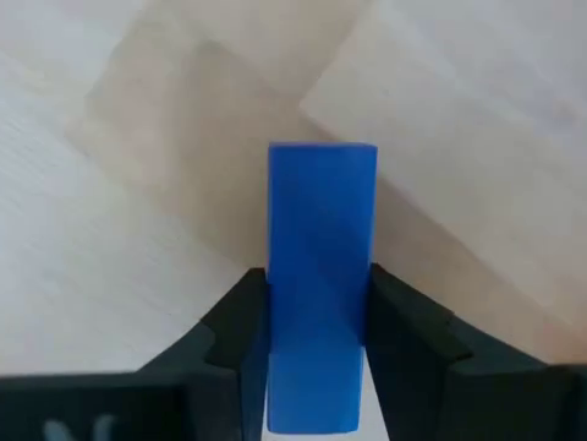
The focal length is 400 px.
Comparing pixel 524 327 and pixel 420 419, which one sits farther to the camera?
pixel 524 327

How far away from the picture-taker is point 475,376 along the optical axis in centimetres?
5.4

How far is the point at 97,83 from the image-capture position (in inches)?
3.83

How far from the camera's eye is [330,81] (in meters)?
0.10

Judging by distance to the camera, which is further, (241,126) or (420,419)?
(241,126)

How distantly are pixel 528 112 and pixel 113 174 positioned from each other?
0.10 m

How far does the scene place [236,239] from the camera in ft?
0.35

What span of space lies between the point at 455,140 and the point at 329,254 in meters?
0.04

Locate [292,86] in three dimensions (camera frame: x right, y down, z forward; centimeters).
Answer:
(0.0, -3.3, 9.7)

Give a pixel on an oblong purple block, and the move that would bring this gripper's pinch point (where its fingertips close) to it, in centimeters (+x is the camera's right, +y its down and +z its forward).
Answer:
(322, 221), offset (0.0, -1.7, -2.2)

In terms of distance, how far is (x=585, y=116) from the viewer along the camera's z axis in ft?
0.32

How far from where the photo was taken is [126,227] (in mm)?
106

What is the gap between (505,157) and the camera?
0.10 m

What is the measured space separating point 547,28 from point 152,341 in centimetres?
12.9

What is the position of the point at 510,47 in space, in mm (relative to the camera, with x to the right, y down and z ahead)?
(50, -40, 93)

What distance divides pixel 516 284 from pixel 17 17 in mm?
144

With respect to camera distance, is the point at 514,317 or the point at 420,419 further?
the point at 514,317

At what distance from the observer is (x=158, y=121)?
0.10 metres
